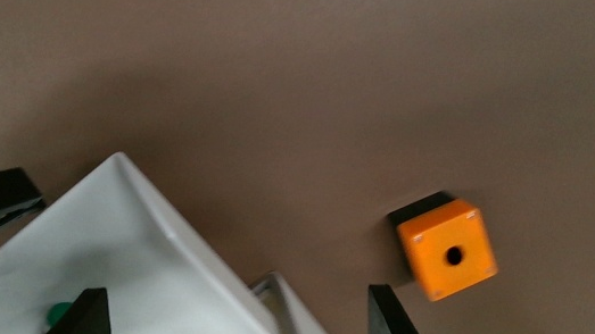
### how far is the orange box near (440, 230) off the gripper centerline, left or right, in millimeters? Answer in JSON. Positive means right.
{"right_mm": 183}

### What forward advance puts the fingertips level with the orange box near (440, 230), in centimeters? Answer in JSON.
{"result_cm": 25.8}

